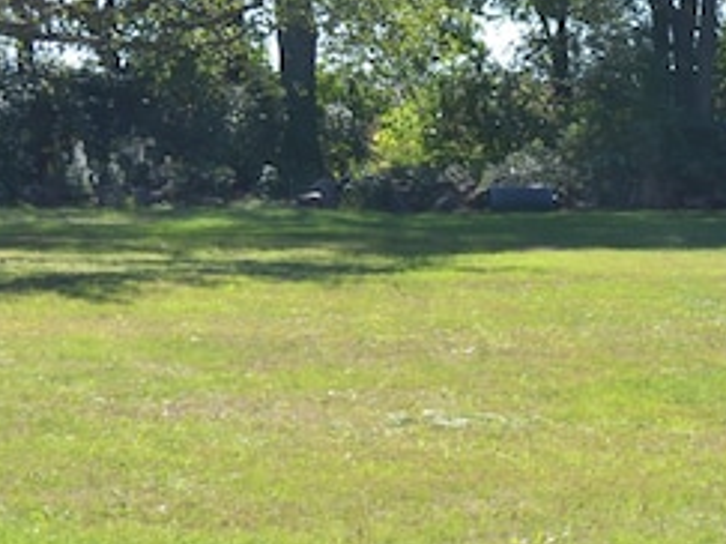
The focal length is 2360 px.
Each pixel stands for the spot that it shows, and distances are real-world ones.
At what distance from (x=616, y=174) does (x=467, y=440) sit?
106 feet

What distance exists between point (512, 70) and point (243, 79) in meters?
5.87

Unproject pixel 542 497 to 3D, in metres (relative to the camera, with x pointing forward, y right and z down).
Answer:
(11.28, 0.86, 1.08)

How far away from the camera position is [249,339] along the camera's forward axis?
18.4 meters

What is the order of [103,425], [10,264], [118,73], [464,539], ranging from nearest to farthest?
[464,539] < [103,425] < [10,264] < [118,73]

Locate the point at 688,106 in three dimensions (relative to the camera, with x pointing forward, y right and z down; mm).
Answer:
(47413, 6557, -3352)

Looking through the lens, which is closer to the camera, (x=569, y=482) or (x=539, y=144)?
(x=569, y=482)

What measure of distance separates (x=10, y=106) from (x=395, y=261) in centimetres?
1938

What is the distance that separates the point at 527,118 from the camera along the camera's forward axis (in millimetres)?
49656

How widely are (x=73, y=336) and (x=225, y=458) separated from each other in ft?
20.7

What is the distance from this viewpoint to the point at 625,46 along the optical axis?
158 feet

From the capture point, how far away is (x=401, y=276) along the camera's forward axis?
25443 millimetres

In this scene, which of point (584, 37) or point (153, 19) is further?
point (584, 37)

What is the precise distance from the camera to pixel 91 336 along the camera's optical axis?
1856cm

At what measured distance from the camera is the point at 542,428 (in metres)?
13.5

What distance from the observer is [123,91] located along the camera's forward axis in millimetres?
46756

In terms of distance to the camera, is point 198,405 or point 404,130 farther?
point 404,130

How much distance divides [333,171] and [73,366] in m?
33.7

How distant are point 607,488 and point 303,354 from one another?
6083mm

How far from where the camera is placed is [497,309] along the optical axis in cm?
2088

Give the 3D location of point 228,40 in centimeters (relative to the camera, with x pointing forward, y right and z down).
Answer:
(3443, -192, -333)

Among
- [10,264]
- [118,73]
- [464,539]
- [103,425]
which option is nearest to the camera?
[464,539]

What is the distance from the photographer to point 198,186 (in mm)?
46419
